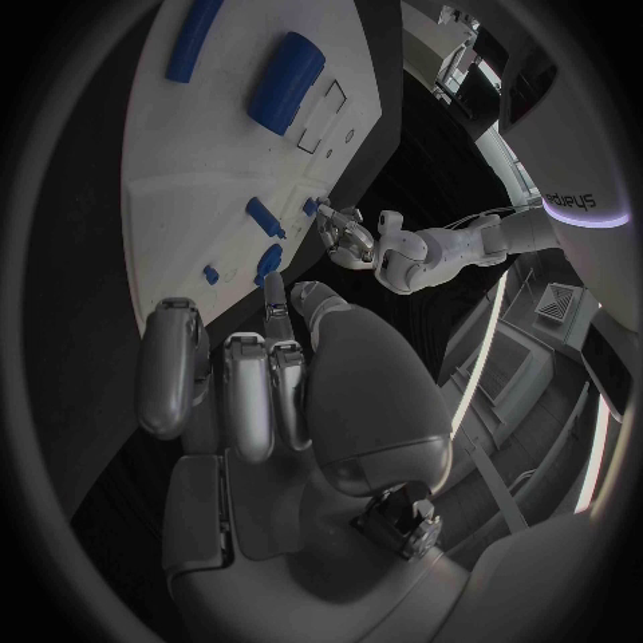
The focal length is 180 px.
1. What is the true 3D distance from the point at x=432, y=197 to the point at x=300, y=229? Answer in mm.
roughly 1439 mm
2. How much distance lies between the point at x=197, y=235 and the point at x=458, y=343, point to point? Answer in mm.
roughly 3780 mm
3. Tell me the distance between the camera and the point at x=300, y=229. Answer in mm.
roughly 363 mm
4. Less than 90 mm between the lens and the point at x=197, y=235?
no
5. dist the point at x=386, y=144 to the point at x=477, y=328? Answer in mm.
roughly 3304 mm
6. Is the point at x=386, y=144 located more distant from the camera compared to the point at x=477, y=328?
no
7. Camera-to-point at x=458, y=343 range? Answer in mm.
roughly 2727 mm
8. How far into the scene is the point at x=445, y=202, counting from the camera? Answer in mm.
roughly 1170 mm
